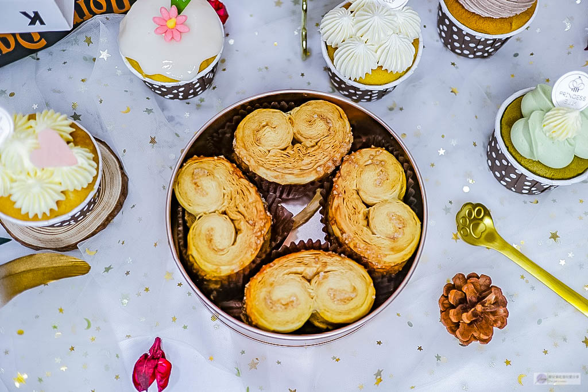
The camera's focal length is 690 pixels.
Question: Hey, how wide's the frosting swirl near (37, 193)? In centimetres, please.
Answer: 2.9 centimeters.

Question: What's the actual width across the palmier pastry near (221, 220)? In centimetres, please.
Answer: 4.5 centimeters.

Question: Jaw opening for the pine cone? In centimetres, please.
Answer: 4.2 centimeters.

Question: I'm curious how wide the brown polka dot paper cup near (362, 89) is. In centimetres, please.
Answer: 6.6 centimeters.

Question: how far is it the brown polka dot paper cup near (362, 89) to the frosting swirl near (37, 193)
In centimetres, please.
Answer: 20.5 centimeters.

Question: what length is the palmier pastry near (221, 220)
In centimetres, please.
Answer: 7.2 centimeters.

